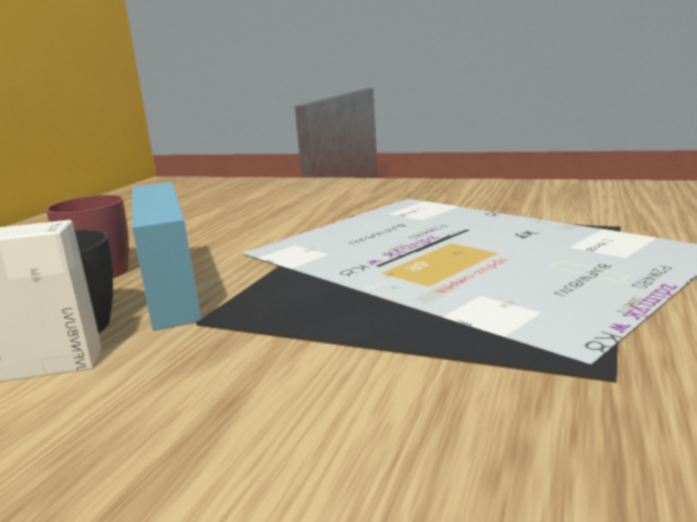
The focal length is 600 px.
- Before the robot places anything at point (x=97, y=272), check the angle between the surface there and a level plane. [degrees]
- 85 degrees
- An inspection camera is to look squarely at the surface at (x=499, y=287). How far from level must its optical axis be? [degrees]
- 90 degrees
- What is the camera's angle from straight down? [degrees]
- 71 degrees
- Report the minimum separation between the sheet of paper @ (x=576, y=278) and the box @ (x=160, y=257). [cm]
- 4 cm
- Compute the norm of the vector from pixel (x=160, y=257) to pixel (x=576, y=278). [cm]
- 26 cm
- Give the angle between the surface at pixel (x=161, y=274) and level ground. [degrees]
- 90 degrees
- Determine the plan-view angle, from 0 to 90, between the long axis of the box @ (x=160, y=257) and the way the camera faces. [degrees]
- 17 degrees
